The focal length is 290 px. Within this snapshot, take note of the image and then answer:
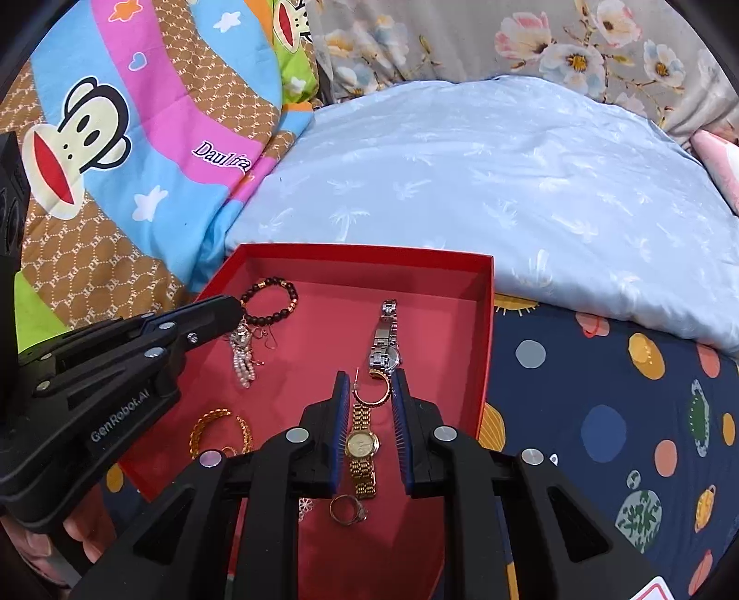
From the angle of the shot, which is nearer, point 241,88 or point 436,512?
point 436,512

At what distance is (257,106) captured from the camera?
0.410 metres

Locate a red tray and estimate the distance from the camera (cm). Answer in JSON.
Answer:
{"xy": [485, 351], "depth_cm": 15.3}

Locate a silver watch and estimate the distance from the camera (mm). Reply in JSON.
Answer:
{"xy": [386, 337], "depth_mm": 211}

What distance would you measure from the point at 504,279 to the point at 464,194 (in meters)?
0.116

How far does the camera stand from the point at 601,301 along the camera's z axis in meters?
0.176

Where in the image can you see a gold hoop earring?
(372, 388)

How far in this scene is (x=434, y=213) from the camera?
25.7 cm

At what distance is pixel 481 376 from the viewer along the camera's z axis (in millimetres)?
149

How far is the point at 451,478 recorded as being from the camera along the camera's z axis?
0.062m

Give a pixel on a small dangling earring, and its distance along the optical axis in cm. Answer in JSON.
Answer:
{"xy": [268, 339], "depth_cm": 24.4}

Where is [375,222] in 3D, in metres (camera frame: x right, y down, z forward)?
(0.004, -0.083, 0.261)

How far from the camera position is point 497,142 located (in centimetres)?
35.8

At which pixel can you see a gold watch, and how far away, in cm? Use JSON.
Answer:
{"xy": [363, 448], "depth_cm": 16.4}

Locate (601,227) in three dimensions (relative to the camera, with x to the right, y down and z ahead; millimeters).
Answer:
(233, -84, 210)

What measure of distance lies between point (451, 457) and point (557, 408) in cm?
14.2

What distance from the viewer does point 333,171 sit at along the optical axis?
34.9cm

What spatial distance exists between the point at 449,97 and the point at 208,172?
619 millimetres

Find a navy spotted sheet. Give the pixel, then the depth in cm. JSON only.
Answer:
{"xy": [601, 425], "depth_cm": 14.0}

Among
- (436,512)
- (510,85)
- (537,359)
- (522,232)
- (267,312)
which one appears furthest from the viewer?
(510,85)

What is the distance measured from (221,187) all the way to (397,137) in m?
0.286

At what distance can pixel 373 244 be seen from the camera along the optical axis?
0.242 m

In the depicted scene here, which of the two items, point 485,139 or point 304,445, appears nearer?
point 304,445
